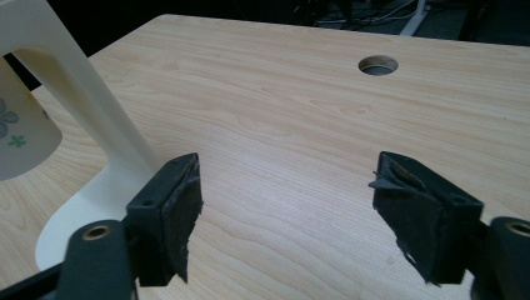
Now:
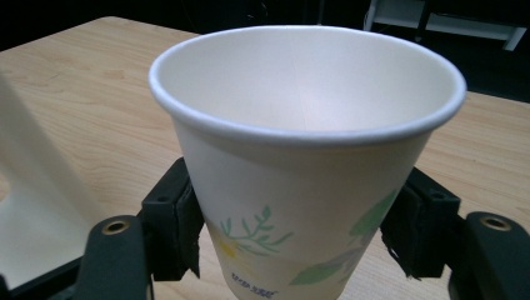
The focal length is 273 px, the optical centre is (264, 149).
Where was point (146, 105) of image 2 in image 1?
[197, 90]
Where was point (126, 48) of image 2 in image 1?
[178, 41]
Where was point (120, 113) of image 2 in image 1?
[177, 98]
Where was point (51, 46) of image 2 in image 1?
[122, 48]
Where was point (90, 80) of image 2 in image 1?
[152, 73]
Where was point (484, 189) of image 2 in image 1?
[509, 145]
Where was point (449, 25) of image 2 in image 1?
out of view
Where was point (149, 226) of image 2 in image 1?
on the gripper
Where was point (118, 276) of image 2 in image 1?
on the gripper
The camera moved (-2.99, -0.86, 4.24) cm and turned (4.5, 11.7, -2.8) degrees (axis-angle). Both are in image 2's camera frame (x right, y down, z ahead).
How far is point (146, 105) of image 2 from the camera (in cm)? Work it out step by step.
In image 1: (197, 90)
Lens distortion: small
Without the rotation = (197, 90) rotated by (-4.5, -11.7, 2.8) degrees = (138, 104)
Disparity in x = 138 - 146 = -8 px, too small to triangulate
Estimated depth: about 33.7 cm
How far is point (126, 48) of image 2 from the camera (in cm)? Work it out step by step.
In image 1: (178, 41)
Lens distortion: small
Without the rotation = (178, 41) rotated by (-4.5, -11.7, 2.8) degrees = (121, 51)
Disparity in x = 121 - 126 = -5 px, too small to triangulate
Estimated depth: about 46.1 cm
